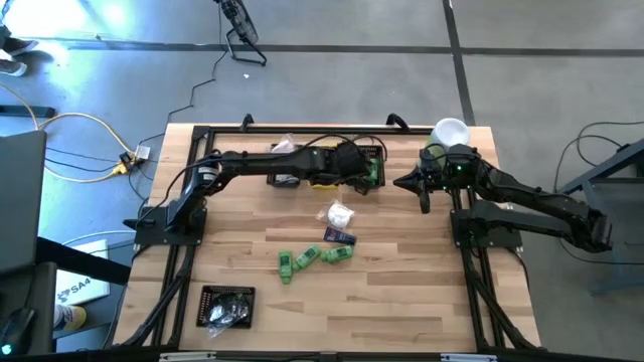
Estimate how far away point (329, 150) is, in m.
0.764
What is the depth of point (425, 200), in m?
0.800
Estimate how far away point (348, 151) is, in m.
0.843
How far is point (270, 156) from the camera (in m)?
0.714
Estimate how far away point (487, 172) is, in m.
0.795
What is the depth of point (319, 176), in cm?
72.5
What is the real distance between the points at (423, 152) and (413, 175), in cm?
7.5
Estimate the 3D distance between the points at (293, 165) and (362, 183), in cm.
22.9
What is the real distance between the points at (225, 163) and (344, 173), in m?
0.270
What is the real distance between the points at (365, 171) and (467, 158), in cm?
24.0
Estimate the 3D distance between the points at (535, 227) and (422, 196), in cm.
30.7
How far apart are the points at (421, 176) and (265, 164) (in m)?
0.433
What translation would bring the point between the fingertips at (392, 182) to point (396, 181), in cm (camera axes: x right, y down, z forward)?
0.9, -0.3, -1.2
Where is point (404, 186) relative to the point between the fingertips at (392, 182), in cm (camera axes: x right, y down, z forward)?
2.8, 1.1, -1.3
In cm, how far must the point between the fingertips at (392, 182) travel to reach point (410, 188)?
5.0
